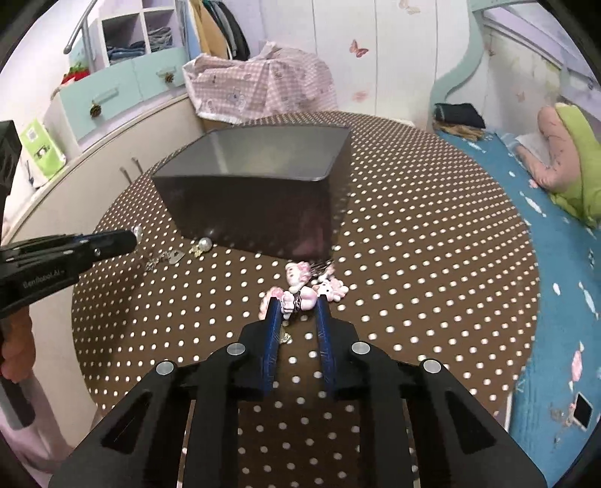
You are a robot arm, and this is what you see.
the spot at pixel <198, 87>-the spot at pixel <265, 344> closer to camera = spot at pixel <265, 344>
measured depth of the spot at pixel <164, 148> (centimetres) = 84.1
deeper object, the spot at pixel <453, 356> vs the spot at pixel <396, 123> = spot at pixel <396, 123>
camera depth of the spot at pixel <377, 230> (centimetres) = 18.0
